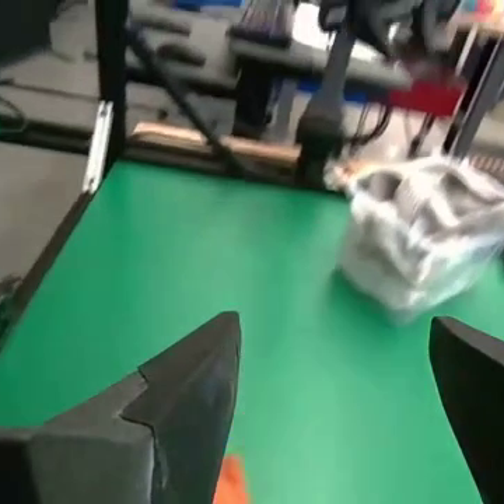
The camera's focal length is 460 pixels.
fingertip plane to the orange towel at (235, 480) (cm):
23
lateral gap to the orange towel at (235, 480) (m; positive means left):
0.07
